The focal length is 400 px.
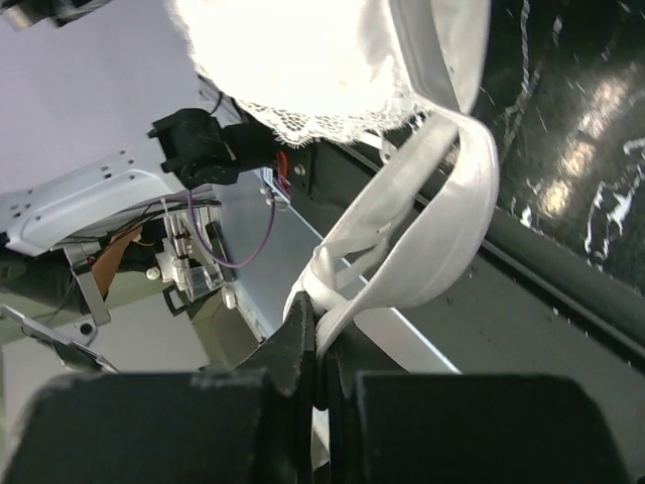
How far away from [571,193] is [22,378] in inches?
117.30

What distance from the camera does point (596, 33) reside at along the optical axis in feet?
0.670

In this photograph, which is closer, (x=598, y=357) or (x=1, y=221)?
(x=598, y=357)

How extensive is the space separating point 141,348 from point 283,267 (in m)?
2.079

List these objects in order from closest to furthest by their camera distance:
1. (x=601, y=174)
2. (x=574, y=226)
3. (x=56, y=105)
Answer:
(x=601, y=174) < (x=574, y=226) < (x=56, y=105)

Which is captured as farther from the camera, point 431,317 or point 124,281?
point 124,281

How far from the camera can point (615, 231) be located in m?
0.225

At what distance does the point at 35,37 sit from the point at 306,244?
50.6 cm

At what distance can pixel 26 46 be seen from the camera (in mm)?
580

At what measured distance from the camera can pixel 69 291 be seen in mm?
848

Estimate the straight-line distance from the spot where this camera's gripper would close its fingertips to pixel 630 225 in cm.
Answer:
18.7

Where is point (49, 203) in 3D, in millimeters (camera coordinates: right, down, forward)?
(-305, -48, 431)

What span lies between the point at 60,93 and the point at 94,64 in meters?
0.072

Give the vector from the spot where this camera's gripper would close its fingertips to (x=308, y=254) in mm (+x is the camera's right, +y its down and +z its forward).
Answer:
(-23, -8, 411)

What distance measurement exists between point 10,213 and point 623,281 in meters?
0.561

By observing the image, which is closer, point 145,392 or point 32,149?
point 145,392

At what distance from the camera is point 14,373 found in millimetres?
2336

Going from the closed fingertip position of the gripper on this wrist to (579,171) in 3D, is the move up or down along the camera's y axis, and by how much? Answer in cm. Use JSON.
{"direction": "up", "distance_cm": 6.3}

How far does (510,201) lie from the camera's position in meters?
0.276

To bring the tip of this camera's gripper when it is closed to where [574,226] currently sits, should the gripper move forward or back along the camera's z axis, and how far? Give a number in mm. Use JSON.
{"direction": "forward", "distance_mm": 94}

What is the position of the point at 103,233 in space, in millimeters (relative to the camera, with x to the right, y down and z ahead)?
(-457, -26, 803)

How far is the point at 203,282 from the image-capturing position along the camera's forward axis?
40.95 inches

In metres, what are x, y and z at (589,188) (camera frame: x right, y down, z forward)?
(0.154, -0.034, 0.230)

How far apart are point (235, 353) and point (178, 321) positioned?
1.284 m

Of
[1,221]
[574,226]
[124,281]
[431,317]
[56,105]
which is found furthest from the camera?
[124,281]

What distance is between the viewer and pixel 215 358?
2400 mm

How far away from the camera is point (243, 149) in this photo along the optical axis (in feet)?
1.623
